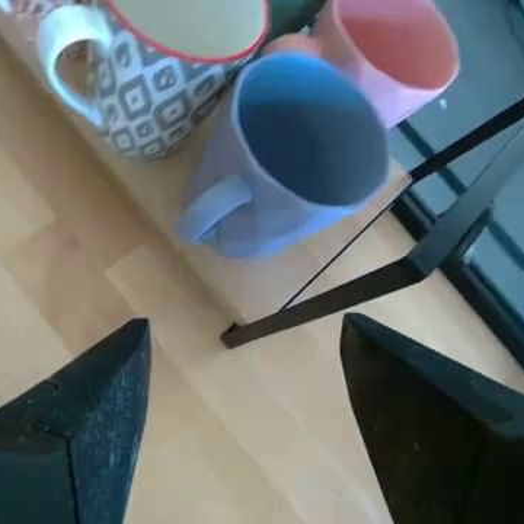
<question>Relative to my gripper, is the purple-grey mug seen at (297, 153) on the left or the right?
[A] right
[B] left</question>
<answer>A</answer>
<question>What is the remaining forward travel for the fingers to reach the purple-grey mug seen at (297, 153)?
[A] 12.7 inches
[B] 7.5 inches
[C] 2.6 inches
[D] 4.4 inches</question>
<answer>B</answer>
